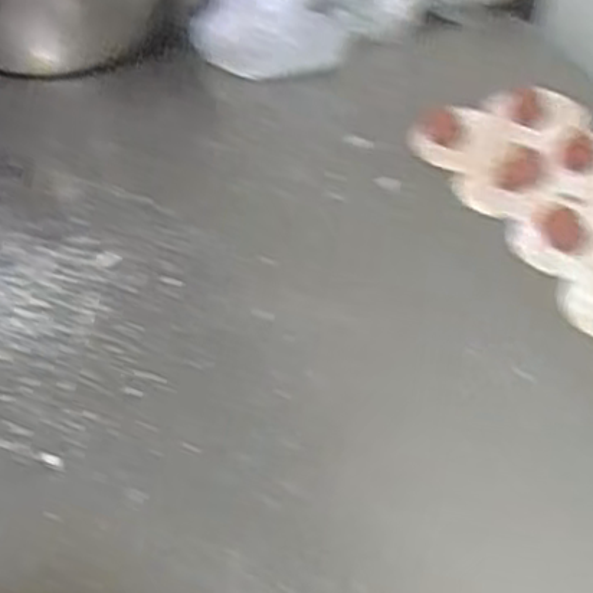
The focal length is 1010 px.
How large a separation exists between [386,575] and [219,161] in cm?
43.6

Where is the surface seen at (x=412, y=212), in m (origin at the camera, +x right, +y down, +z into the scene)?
(0.093, -0.067, 0.806)

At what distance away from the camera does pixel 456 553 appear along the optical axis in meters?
0.576

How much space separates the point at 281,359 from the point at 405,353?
85 mm

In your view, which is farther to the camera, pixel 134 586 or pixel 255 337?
pixel 255 337

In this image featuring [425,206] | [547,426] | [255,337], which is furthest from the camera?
[425,206]

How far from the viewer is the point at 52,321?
0.736 metres

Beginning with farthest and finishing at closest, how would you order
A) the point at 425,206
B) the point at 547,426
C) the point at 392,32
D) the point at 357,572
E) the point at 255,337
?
the point at 392,32, the point at 425,206, the point at 255,337, the point at 547,426, the point at 357,572

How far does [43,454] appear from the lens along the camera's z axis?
654mm

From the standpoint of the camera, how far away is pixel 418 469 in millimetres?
621

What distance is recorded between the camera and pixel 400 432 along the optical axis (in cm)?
64.3

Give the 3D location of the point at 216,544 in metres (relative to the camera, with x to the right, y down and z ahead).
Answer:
(-0.046, 0.145, 0.591)

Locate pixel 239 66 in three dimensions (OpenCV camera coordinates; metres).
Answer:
(-0.054, -0.219, 0.975)

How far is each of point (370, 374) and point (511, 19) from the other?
0.473 meters

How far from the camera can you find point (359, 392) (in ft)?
2.206

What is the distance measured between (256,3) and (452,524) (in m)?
0.564

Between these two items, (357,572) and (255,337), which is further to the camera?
(255,337)

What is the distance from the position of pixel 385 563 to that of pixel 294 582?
53 mm

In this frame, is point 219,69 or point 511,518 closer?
point 511,518

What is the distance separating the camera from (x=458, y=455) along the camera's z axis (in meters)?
0.626

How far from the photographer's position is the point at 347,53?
0.971 m

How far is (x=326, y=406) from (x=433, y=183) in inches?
9.85

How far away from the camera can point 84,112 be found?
949mm
